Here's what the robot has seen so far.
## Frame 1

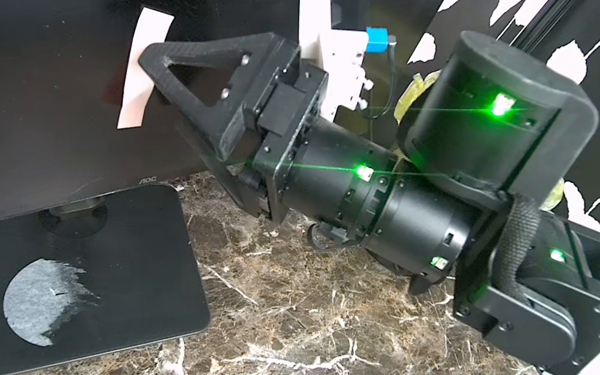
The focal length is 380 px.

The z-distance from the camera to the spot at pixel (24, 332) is 36.6cm.
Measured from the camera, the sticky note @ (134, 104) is 26.9cm away.
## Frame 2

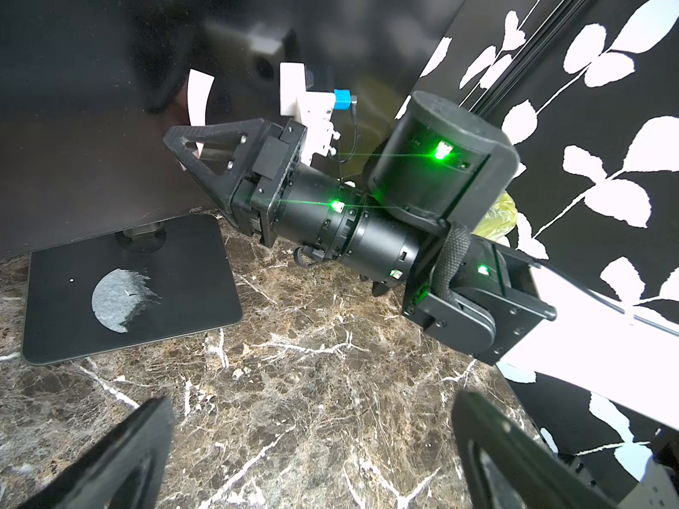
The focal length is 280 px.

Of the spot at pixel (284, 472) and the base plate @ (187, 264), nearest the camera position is the spot at pixel (284, 472).
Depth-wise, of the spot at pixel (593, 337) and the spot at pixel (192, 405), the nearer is the spot at pixel (593, 337).
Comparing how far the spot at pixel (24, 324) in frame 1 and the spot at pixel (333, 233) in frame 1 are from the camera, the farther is the spot at pixel (24, 324) in frame 1.
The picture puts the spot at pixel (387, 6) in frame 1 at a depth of 36.2cm.
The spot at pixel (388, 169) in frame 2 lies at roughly 16.6cm from the camera.
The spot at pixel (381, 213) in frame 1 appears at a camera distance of 19.5cm.
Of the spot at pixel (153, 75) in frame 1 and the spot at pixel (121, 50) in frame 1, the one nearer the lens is the spot at pixel (153, 75) in frame 1.
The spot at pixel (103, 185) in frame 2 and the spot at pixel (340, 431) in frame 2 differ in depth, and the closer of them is the spot at pixel (103, 185) in frame 2.
